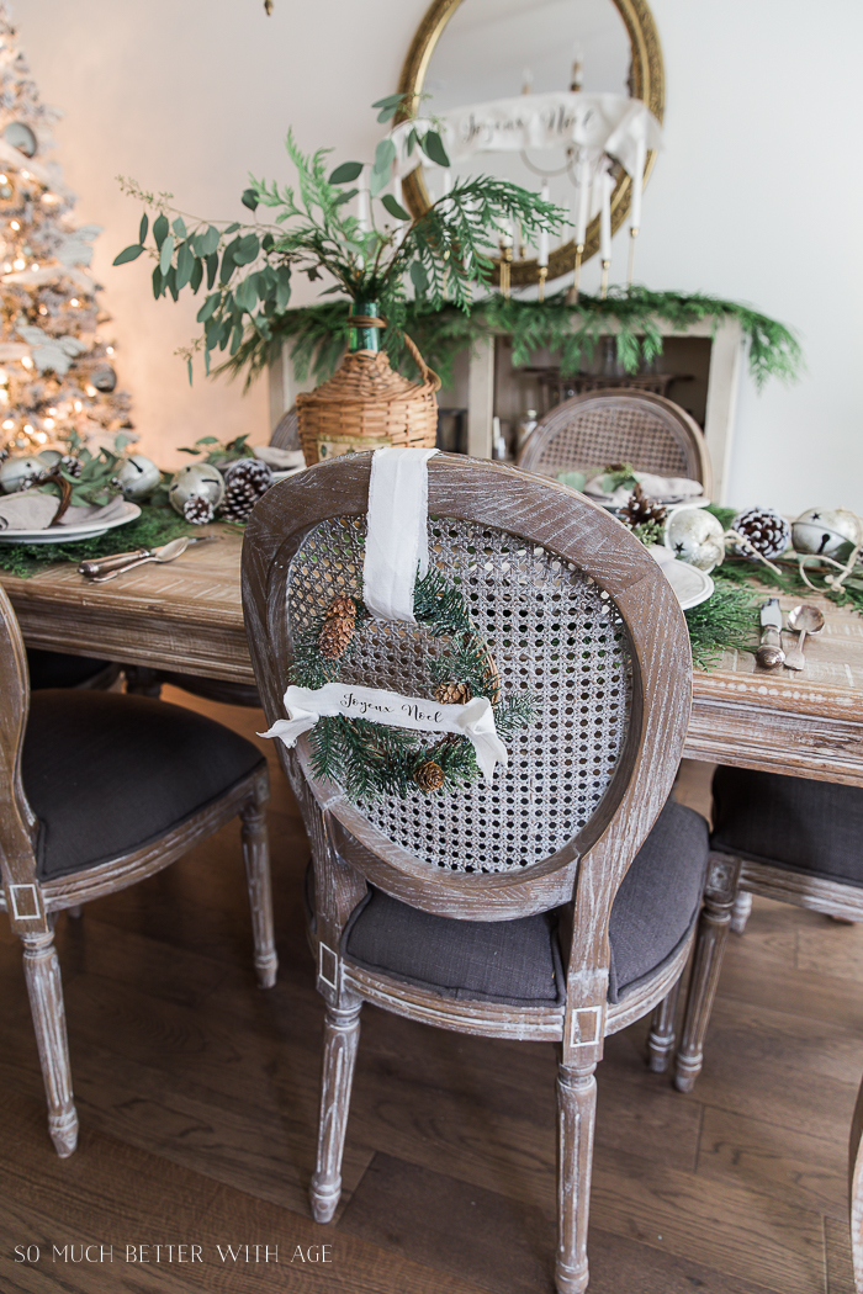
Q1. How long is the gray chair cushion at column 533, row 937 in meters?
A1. 0.394 meters

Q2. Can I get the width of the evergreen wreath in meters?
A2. 0.226 meters

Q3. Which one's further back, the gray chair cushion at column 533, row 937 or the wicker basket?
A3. the wicker basket

